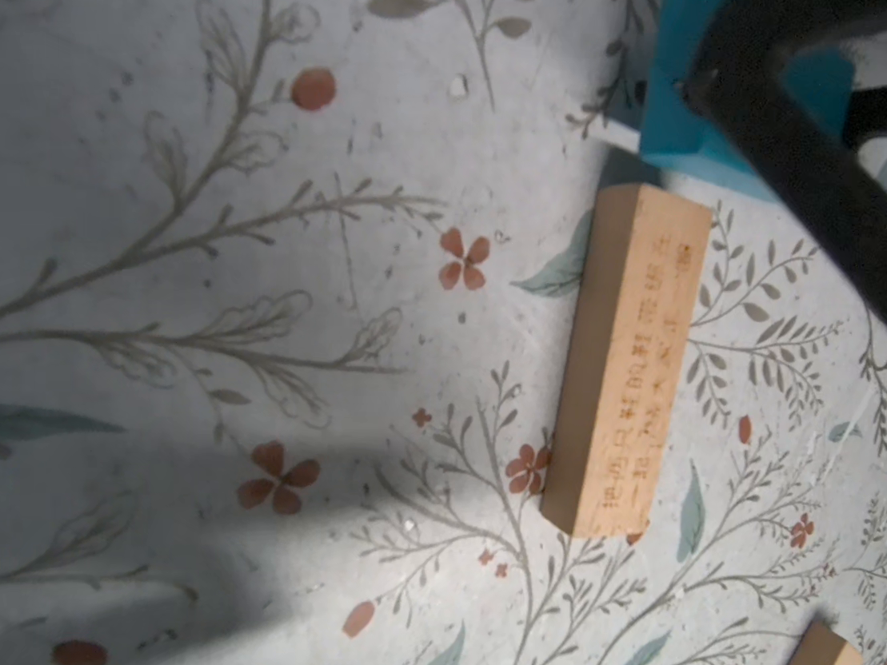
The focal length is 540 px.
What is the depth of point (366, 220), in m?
0.097
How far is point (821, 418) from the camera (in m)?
0.190
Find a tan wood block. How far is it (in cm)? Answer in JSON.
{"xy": [649, 238], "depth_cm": 11.4}
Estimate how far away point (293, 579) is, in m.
0.107
